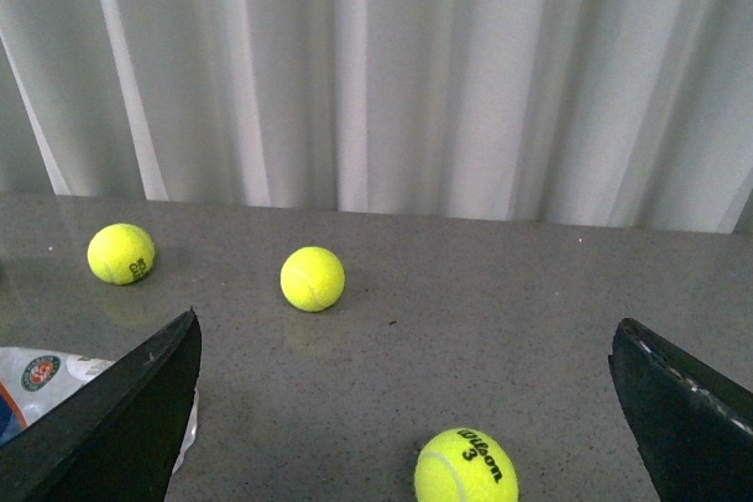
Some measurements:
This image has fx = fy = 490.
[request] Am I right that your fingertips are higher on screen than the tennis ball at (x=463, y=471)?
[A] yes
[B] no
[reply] [A]
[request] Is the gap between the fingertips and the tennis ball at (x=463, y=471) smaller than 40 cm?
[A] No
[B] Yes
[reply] [B]
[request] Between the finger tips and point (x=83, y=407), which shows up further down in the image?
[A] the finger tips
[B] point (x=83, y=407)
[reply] [B]
